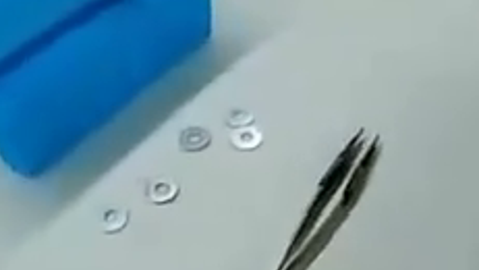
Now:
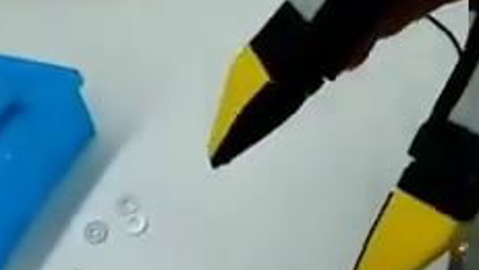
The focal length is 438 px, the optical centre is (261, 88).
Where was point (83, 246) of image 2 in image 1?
[176, 152]
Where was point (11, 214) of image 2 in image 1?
[98, 94]
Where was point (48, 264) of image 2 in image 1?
[127, 163]
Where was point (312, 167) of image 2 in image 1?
[448, 125]
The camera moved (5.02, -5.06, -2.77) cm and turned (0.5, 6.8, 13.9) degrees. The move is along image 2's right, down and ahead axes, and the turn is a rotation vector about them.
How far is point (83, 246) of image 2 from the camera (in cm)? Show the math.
In image 1: (176, 152)
Lens distortion: too large to triangulate
Estimated depth ≈ 24.3 cm
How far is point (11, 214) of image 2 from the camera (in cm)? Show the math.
In image 1: (98, 94)
Lens distortion: too large to triangulate
Estimated depth ≈ 23.5 cm
